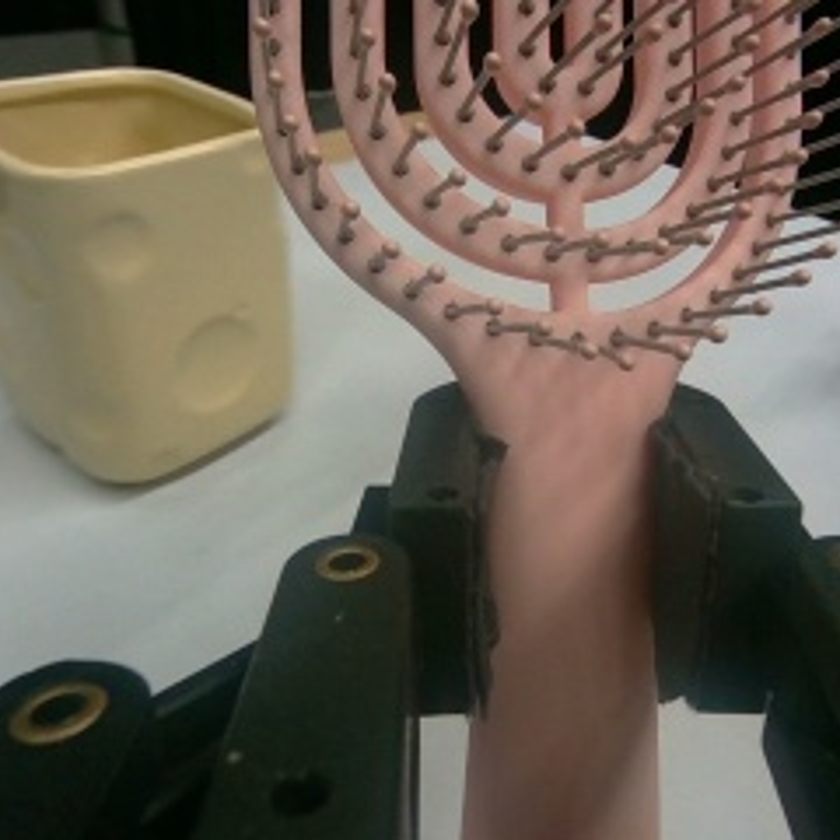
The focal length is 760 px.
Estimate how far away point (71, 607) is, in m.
0.216
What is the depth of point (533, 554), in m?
0.092
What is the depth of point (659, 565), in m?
0.088
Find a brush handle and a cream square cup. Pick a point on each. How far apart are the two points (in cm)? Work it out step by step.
Brush handle: pixel (568, 526), depth ≈ 9.2 cm
Cream square cup: pixel (120, 264), depth ≈ 20.2 cm
Difference across the image ≈ 12.1 cm
Depth difference = 20.2 − 9.2 = 11.0 cm
Total distance = √(difference across the image² + depth difference²) = √(12.1² + 11.0²) = 16.4 cm
